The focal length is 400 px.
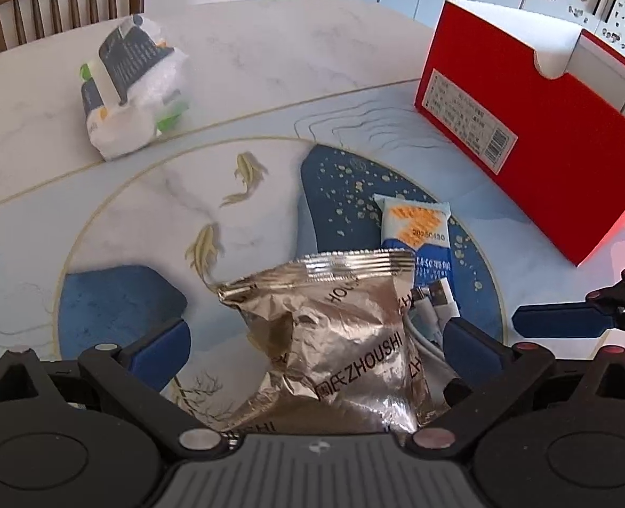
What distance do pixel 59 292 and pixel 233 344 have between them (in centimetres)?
10.0

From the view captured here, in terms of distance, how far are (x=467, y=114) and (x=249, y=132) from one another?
0.173 meters

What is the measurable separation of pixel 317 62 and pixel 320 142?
14.1cm

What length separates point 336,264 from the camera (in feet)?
0.562

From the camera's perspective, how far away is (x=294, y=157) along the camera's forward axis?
0.273 metres

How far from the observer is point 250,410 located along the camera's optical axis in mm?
127

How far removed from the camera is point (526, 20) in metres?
0.314

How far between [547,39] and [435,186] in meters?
0.280

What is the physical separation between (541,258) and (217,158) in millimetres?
234

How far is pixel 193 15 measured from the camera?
1.401 ft

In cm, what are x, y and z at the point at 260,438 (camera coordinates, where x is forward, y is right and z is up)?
(6.2, -0.9, -3.1)

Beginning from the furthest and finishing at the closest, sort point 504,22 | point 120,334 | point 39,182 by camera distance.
point 504,22
point 39,182
point 120,334

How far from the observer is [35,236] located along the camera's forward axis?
19.9 cm

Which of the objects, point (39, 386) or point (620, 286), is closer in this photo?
point (39, 386)

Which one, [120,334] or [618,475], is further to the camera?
[120,334]

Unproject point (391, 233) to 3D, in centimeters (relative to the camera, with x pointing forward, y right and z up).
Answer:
(22.0, 4.4, 1.1)

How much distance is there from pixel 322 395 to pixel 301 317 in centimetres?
2.9

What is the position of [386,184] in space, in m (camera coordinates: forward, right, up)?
(0.268, 0.051, 0.048)

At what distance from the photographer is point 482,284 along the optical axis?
224 mm

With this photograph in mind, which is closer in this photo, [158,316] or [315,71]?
[158,316]

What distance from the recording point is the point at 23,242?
195 millimetres

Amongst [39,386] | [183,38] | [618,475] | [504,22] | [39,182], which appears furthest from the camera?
[183,38]

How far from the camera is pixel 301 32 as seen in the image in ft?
1.388
